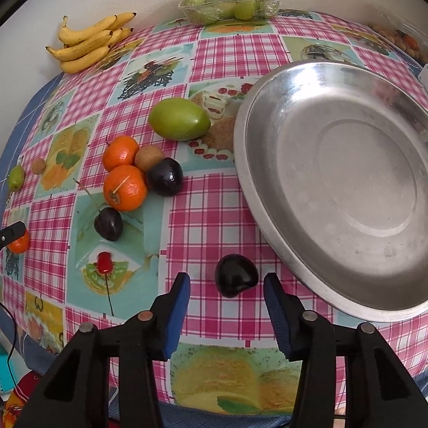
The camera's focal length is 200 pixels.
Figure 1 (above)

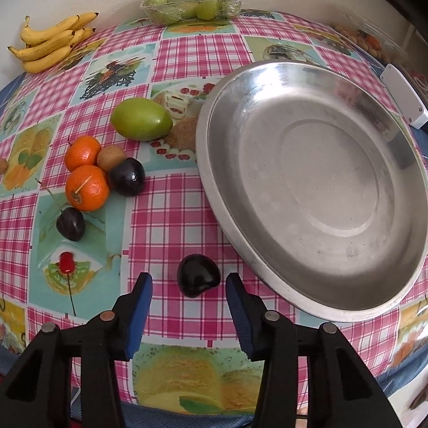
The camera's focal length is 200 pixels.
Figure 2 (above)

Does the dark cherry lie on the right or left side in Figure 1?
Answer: Left
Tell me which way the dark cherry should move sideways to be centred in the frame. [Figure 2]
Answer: Right
